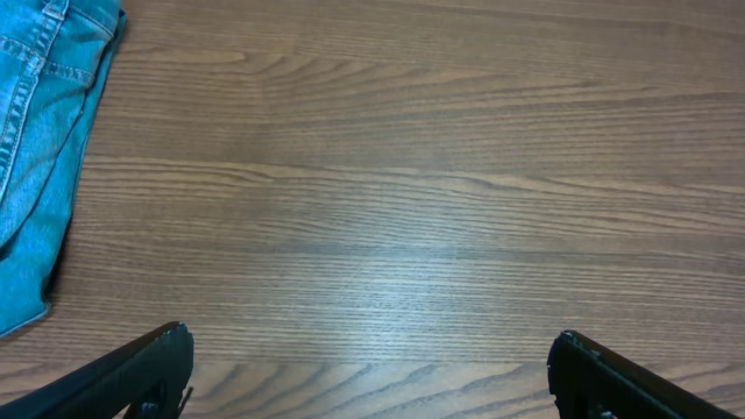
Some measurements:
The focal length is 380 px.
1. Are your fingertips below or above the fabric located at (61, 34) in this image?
In the image, the fingertips are below the fabric located at (61, 34).
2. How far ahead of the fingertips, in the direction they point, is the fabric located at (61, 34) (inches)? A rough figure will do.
10 in.
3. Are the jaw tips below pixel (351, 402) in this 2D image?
No.
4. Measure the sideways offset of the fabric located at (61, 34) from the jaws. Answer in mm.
About 246 mm to the left.
